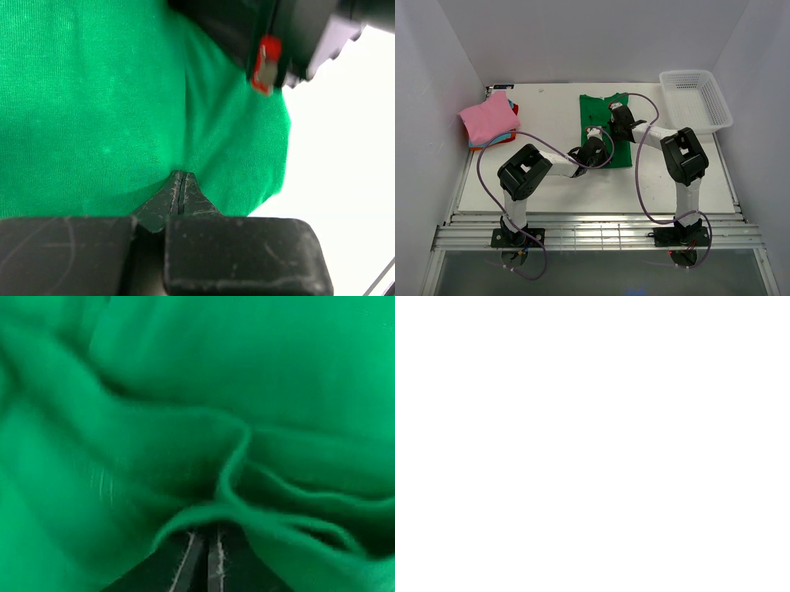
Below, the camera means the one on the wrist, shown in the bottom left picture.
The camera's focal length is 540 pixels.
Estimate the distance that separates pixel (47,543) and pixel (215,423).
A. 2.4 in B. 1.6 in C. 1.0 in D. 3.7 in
A.
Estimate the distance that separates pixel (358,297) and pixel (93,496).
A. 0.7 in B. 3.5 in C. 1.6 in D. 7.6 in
B.
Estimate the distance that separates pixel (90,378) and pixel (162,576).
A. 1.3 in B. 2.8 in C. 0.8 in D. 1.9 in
B.
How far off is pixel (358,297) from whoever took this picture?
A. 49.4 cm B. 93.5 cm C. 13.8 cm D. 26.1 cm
C.
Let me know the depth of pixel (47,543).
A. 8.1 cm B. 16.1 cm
B.
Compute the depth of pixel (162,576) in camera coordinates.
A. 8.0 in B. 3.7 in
B.
